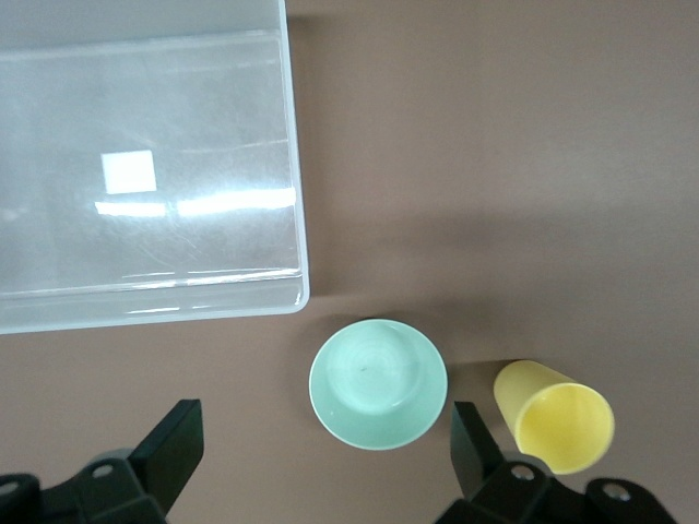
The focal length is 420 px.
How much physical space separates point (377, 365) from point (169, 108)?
0.303m

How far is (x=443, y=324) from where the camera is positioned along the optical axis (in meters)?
0.404

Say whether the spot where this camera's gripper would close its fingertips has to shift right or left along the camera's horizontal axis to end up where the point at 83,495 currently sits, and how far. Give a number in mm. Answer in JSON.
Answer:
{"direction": "left", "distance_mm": 51}

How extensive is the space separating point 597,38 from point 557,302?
239mm

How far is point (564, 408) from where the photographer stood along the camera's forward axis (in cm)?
38.6

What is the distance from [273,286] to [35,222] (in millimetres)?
228

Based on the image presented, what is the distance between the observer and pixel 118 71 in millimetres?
371

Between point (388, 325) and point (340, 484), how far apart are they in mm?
172

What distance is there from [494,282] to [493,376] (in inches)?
3.66

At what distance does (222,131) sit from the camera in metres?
0.379

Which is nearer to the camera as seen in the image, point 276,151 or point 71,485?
point 71,485

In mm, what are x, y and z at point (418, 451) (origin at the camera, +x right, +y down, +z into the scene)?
(66, 185, 421)

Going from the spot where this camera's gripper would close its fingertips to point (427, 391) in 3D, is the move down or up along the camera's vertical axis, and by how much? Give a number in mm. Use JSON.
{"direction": "down", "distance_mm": 54}

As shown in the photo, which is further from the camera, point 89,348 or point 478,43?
point 89,348

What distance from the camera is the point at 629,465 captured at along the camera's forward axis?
16.67 inches

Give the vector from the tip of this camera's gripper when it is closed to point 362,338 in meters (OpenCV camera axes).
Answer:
(0.019, 0.007, 0.239)

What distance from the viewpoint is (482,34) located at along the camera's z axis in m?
0.370

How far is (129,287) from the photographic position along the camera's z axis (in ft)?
1.304

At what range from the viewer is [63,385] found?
409 mm

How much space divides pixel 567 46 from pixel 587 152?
9.5 centimetres

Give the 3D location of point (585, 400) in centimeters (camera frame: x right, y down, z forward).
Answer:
(19.6, 11.2, 35.3)

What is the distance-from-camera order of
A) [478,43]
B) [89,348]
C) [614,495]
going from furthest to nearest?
[89,348] > [478,43] > [614,495]

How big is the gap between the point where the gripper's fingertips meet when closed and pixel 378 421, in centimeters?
25.6

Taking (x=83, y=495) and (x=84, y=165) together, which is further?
(x=84, y=165)

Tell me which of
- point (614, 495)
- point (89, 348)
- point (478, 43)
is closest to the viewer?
point (614, 495)

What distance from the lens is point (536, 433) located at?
38.2 cm

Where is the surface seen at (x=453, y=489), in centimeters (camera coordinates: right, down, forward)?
(10.2, 22.7, 42.7)
